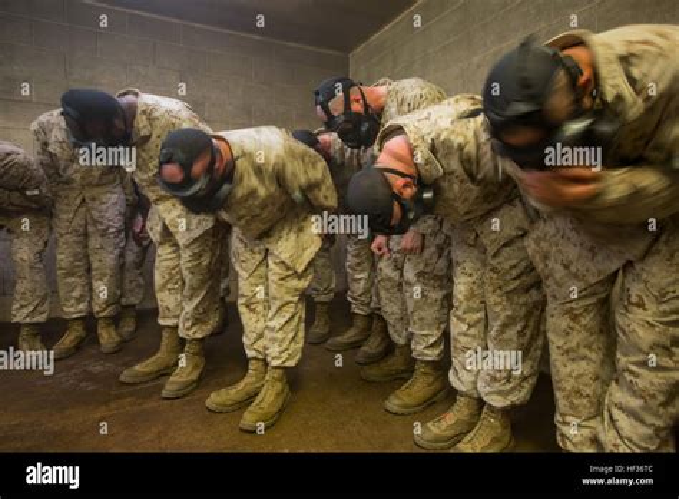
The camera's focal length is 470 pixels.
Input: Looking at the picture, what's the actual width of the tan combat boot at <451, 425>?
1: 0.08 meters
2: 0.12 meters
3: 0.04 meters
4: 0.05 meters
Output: 2
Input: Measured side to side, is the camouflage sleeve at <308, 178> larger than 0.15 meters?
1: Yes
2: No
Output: 1
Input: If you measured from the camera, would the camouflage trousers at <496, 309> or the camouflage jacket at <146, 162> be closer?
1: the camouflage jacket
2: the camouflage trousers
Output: 2
